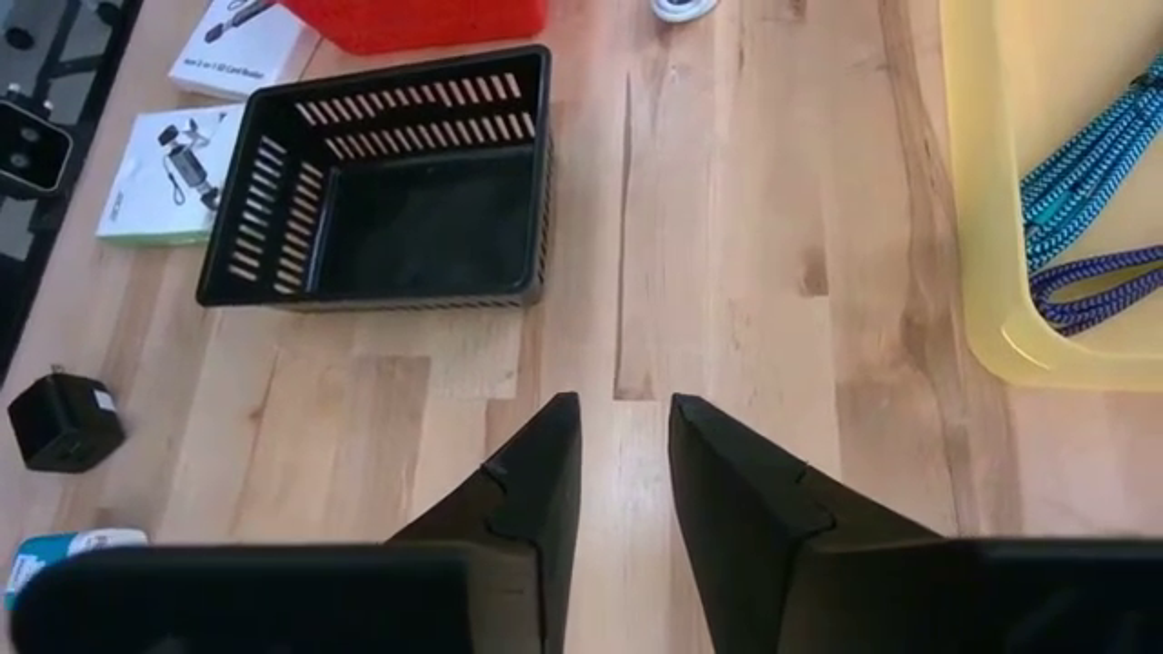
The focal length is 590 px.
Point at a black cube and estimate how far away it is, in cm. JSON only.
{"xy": [62, 415], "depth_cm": 28.7}
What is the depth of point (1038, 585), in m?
0.036
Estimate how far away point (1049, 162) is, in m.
0.228
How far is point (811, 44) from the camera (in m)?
0.279
